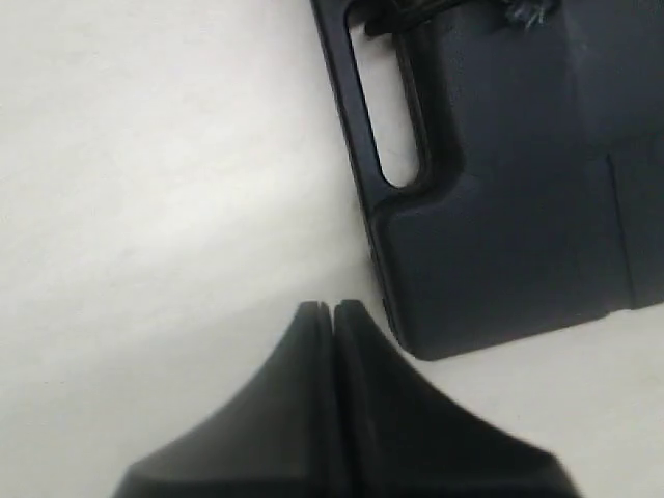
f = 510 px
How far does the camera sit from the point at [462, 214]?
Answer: around 24.8 cm
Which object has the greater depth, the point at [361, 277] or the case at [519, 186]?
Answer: the point at [361, 277]
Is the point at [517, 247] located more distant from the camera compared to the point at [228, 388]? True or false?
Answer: false
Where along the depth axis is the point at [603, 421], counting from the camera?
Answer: around 30.6 cm
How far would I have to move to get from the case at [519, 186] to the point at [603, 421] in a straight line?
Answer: around 16.3 cm
